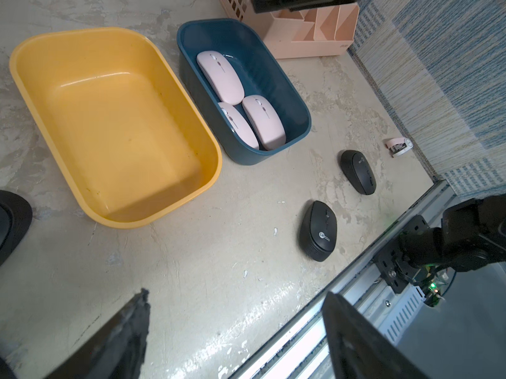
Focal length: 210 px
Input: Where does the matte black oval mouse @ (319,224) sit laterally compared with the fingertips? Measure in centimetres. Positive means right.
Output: +12.5
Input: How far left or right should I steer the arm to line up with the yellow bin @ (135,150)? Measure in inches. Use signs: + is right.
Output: -5.8
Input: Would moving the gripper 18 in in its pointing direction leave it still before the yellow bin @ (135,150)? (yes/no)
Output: no
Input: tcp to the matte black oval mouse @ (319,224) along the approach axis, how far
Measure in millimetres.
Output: 217
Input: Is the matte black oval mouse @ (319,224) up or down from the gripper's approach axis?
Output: down
